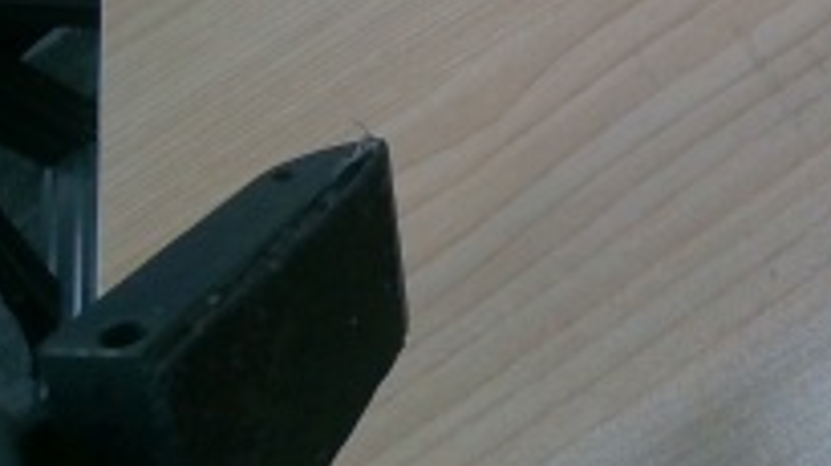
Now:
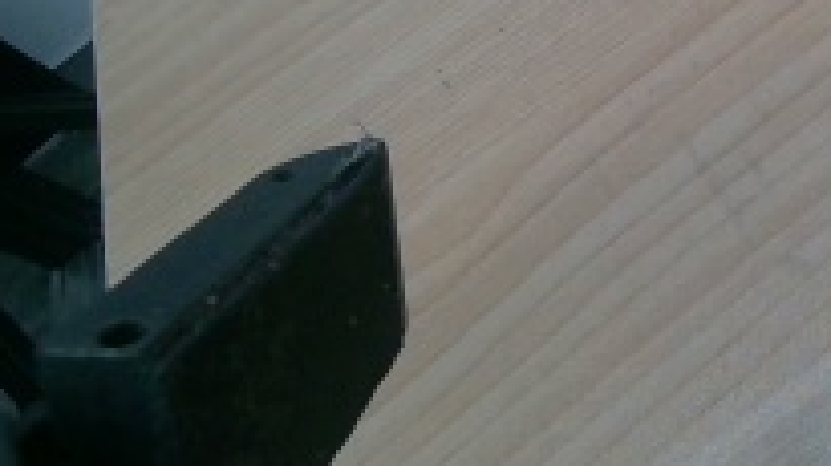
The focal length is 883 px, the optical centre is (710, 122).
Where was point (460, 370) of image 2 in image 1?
[477, 260]
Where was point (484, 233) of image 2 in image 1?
[512, 118]
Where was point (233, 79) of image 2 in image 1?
out of view
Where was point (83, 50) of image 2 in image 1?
out of view
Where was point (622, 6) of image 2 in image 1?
out of view
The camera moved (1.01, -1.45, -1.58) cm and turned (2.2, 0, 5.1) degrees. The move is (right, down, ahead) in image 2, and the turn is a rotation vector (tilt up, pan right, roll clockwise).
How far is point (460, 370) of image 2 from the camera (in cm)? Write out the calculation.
In image 1: (477, 260)
Lens distortion: small
Without the rotation = (477, 260) rotated by (-2.2, 0, -5.1) degrees = (490, 315)
Parallax in y = 315 - 370 = -55 px
Pixels from centre = 315 - 122 = 193 px
Depth = (focal length * move down - pixels from centre * move ahead) / parallax = (883 * (-1.45) - 193 * (-1.58)) / (-55) = (-1280.35 - (-304.94)) / (-55) = -975.41 / (-55) = 17.7 cm
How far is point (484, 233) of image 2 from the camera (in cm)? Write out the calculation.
In image 1: (512, 118)
Lens distortion: small
Without the rotation = (512, 118) rotated by (-2.2, 0, -5.1) degrees = (514, 170)
Parallax in y = 170 - 233 = -63 px
Pixels from centre = 170 - 122 = 48 px
Depth = (focal length * move down - pixels from centre * move ahead) / parallax = (883 * (-1.45) - 48 * (-1.58)) / (-63) = (-1280.35 - (-75.84)) / (-63) = -1204.51 / (-63) = 19.1 cm
